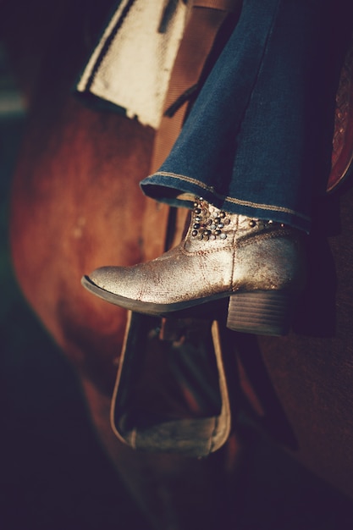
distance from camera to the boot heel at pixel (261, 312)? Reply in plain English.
The distance between the lens and the boot heel at pixel (261, 312) is 0.592m.
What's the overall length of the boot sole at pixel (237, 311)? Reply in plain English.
At full length, the boot sole at pixel (237, 311) measures close to 0.251m.
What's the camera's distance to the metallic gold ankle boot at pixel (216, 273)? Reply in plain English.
The metallic gold ankle boot at pixel (216, 273) sits 0.594m from the camera.
